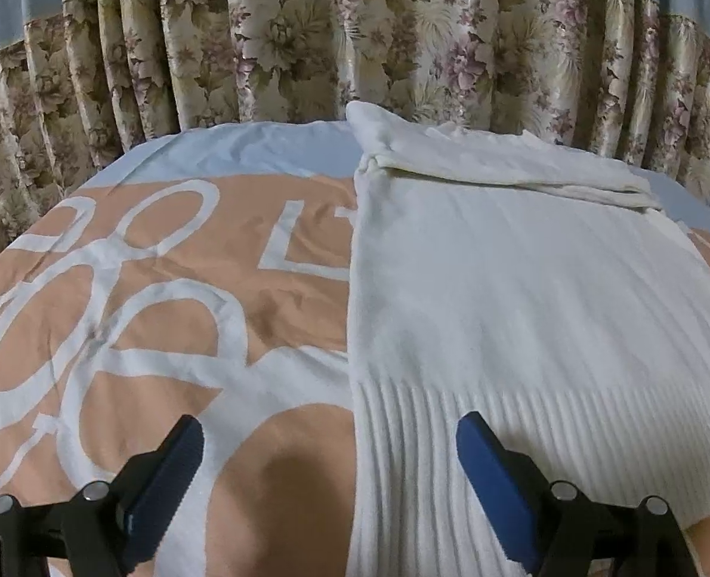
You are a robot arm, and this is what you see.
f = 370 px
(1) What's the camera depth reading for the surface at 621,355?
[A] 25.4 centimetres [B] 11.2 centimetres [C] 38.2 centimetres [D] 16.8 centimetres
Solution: D
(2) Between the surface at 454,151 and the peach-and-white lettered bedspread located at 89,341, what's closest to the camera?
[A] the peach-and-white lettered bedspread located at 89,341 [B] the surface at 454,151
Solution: A
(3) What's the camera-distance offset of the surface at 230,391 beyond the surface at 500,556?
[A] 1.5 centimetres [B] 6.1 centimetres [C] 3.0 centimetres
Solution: B
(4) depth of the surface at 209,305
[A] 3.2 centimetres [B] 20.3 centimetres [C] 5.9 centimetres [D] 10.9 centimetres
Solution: B
